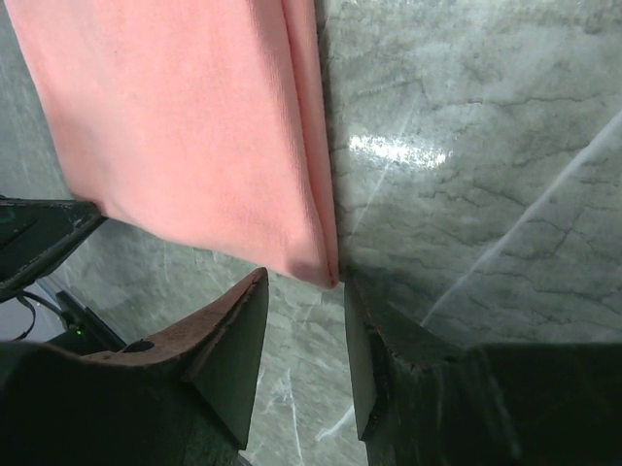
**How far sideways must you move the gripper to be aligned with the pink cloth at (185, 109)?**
Best guess: 0.052 m to the left.

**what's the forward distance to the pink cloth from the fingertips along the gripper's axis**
0.062 m ahead.

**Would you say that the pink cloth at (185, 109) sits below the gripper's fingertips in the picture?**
No.

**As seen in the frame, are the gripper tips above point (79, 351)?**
Yes.

